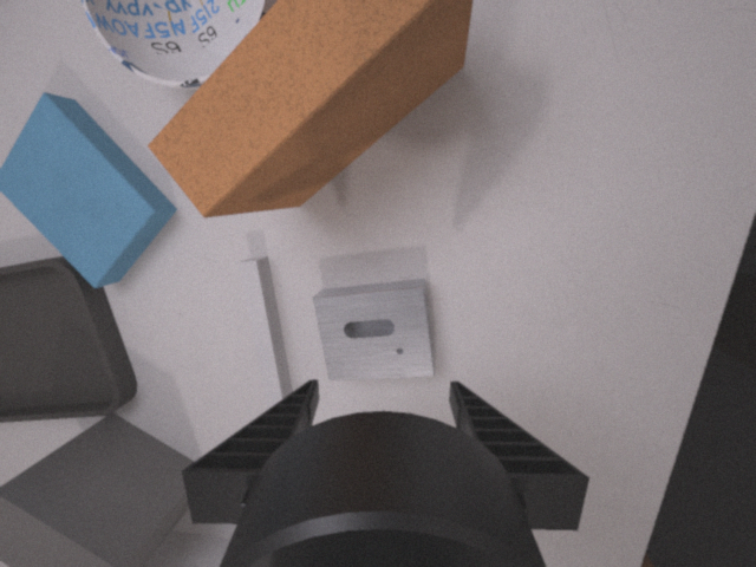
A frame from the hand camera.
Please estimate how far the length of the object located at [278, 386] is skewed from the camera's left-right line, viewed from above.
84°.
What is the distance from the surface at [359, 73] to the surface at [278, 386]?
8.3 inches.
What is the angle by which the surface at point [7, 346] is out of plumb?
90°.
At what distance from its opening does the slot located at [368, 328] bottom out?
0.6 inches.
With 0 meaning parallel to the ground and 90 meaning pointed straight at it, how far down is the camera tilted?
72°.
